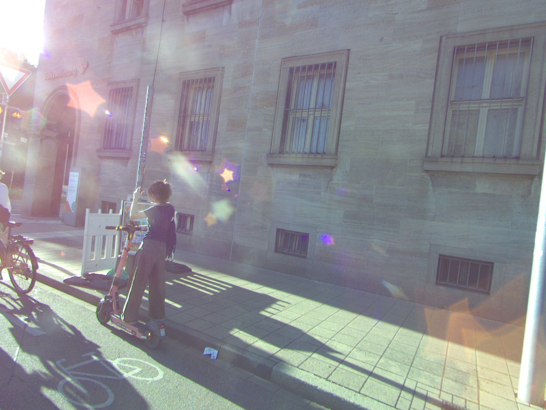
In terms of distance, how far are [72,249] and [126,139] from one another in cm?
404

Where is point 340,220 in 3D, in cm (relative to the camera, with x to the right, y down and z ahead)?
(140, 32, 706)

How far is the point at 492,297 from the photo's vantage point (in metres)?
5.71

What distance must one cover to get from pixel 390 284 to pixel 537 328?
2.22 m

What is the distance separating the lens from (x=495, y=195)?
5804 mm

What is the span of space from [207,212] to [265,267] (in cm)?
220

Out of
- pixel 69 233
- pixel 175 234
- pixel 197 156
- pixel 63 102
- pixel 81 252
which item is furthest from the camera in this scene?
pixel 63 102

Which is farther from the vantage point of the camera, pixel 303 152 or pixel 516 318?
pixel 303 152

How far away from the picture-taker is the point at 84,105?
11955mm

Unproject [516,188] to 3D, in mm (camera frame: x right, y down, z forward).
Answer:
(3973, -255, 5668)

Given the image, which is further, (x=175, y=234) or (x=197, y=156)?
(x=197, y=156)

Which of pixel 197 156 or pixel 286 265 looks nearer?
pixel 286 265

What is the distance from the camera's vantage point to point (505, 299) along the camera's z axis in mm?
5615

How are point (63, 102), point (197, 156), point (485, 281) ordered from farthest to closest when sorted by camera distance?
point (63, 102) → point (197, 156) → point (485, 281)

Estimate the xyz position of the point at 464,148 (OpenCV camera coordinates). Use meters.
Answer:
(3.51, -1.00, 6.38)

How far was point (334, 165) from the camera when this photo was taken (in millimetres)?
7089

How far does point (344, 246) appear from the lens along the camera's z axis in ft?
22.9

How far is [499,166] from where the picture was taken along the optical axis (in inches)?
225

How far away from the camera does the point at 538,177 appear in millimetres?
5561

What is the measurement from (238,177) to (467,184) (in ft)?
16.1

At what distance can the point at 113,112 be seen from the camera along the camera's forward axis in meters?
11.2

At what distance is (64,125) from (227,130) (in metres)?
9.62

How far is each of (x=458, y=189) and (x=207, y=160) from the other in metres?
5.75
